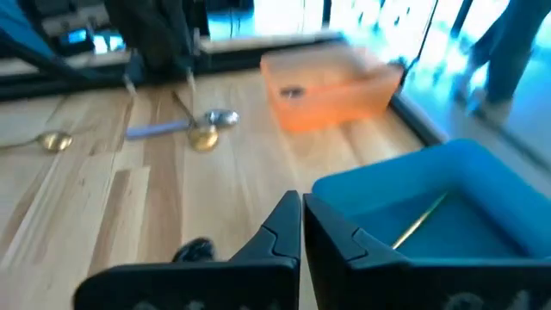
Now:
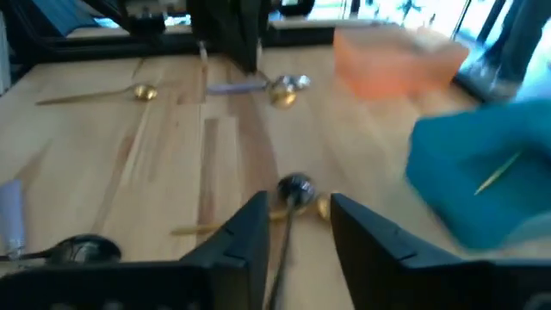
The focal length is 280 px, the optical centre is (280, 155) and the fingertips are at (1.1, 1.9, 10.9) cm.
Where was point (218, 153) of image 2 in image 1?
[120, 216]
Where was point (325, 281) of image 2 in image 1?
out of view
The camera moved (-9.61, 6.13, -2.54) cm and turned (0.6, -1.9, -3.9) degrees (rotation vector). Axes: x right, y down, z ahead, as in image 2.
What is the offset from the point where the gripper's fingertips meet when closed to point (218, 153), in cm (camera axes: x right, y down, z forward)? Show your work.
Match in image 1: (120, 216)
Lens distortion: small
With the camera's turn undone = (120, 216) rotated by (-0.6, 1.9, 3.9) degrees = (128, 207)
Parallax in x = 128 − 218 = -90 px
Pixels from centre = 128 − 280 = -152 px
Depth = (focal length × move right − pixels from centre × move ahead) / parallax = (280 × (-9.61) − (-152) × (-2.54)) / (-90) = (-2690.8 − 386.08) / (-90) = -3076.88 / (-90) = 34.2 cm
Right of the camera = (x − centre x) × depth / focal length = (218 − 280) × 34.2 / 280 = -7.6 cm
Down from the camera = (y − centre y) × depth / focal length = (153 − 155) × 34.2 / 280 = -0.2 cm
Offset = (right, down, depth) − fingertips = (-7.6, -0.2, 34.2) − (1.1, 1.9, 10.9) = (-8.7, -2.1, 23.3) cm
Between the fingers? no
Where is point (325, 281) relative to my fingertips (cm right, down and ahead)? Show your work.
Match in image 1: out of view, so can't triangulate
Estimated depth ≈ 22.9 cm
Right of the camera = (x − centre x) × depth / focal length = (325 − 280) × 22.9 / 280 = 3.7 cm
Down from the camera = (y − centre y) × depth / focal length = (281 − 155) × 22.9 / 280 = 10.3 cm
Offset = (right, down, depth) − fingertips = (3.7, 10.3, 22.9) − (1.1, 1.9, 10.9) = (2.6, 8.4, 12.0) cm
Between the fingers? no
